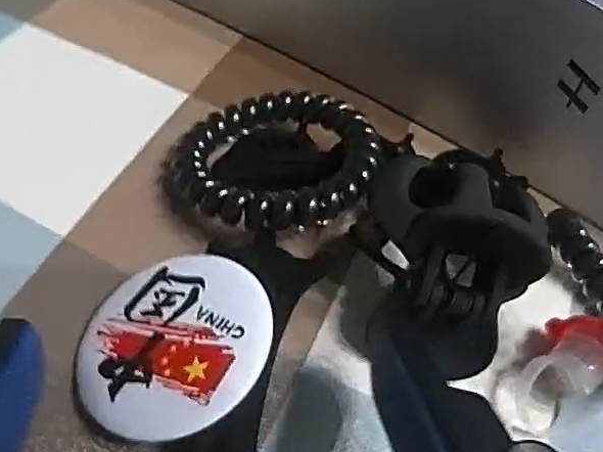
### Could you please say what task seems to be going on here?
The gripper seems to be reaching towards a group of small items, perhaps to pick one up or tidy them.

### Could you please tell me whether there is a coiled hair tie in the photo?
Yes, there is a coiled hair tie in view.

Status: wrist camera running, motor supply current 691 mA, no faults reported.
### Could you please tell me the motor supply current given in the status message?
The motor supply current is given as 691 mA.

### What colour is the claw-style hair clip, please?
The claw-style hair clip is black.

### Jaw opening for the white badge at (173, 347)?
0.043 m

